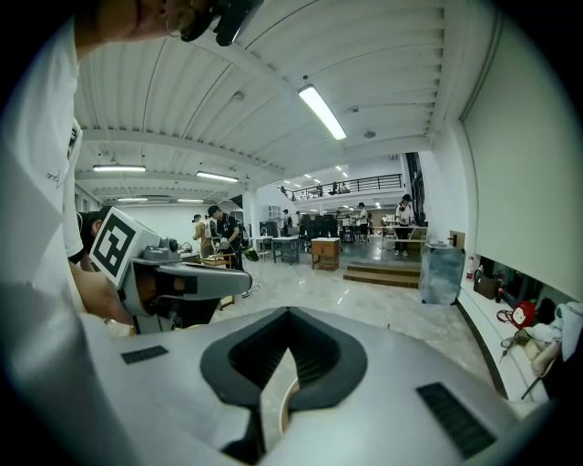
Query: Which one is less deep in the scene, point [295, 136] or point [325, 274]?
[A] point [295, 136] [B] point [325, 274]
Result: A
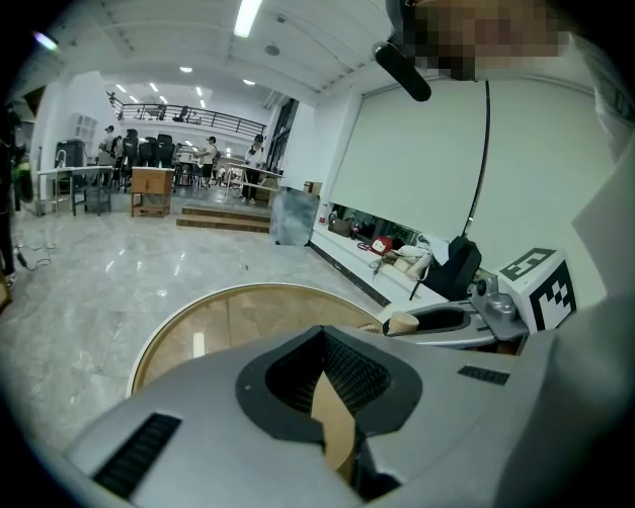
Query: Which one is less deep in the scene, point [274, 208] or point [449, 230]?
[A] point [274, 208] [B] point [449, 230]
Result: B
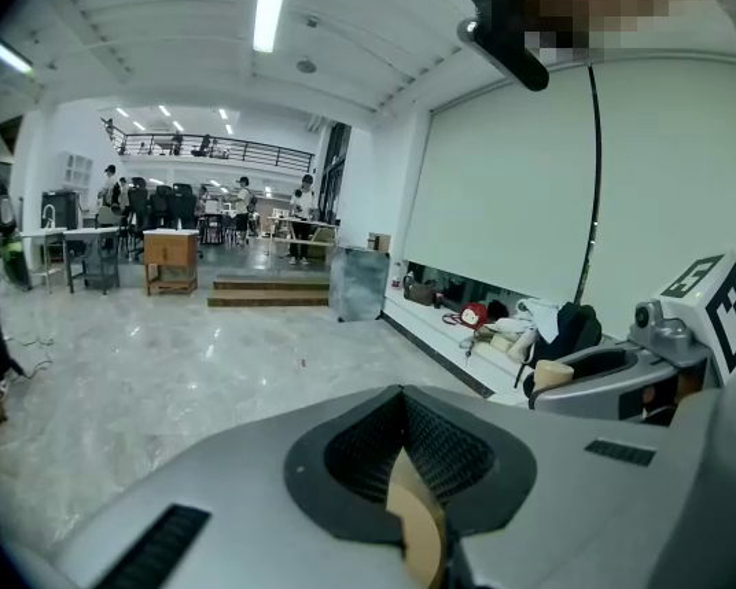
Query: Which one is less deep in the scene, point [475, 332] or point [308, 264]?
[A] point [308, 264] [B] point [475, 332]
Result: B
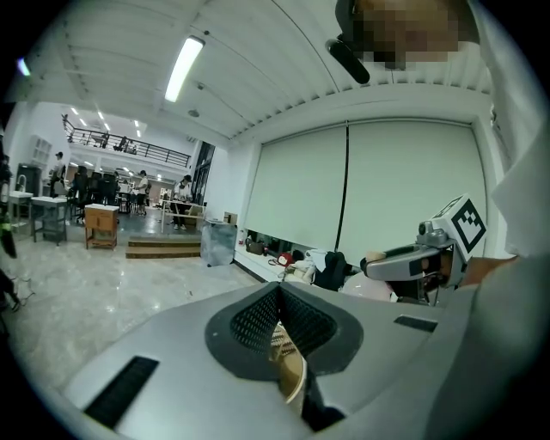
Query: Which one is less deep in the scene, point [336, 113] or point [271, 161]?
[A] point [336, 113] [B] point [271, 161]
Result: A
